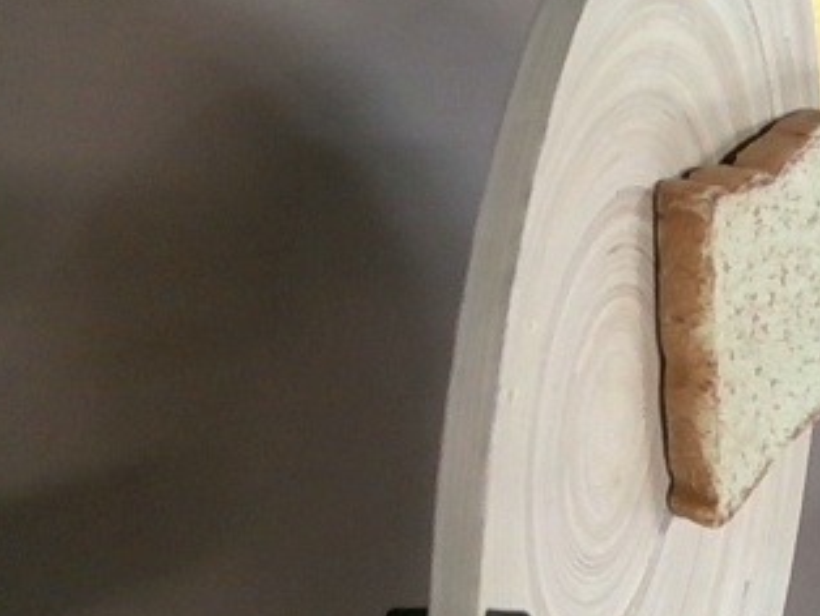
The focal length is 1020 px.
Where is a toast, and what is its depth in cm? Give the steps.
Location: (784, 301)
Opposite edges: (778, 118), (778, 458)
Size in the image = 458 - 118 = 340 px
True size ≈ 11.0 cm
Distance from the camera = focal length * true size / size in the image = 1020 * 11.0 / 340 = 33.0 cm
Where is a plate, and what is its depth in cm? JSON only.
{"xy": [562, 445], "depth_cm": 23.4}
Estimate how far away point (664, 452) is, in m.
0.300
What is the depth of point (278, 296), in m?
0.327
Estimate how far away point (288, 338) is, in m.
0.331
